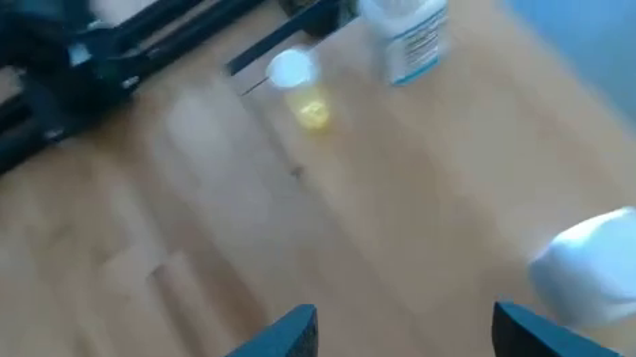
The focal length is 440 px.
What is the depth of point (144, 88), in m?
0.528
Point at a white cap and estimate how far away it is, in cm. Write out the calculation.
Location: (294, 68)
Endpoints: (268, 76), (316, 60)
Size in the image = sqrt((316 - 268)**2 + (76 - 60)**2) = 51 px
Real size ~ 3.1 cm
Depth = focal length * real size / size in the image = 440 * 3.1 / 51 = 26.7 cm
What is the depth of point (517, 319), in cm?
9.3
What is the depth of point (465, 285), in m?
0.282
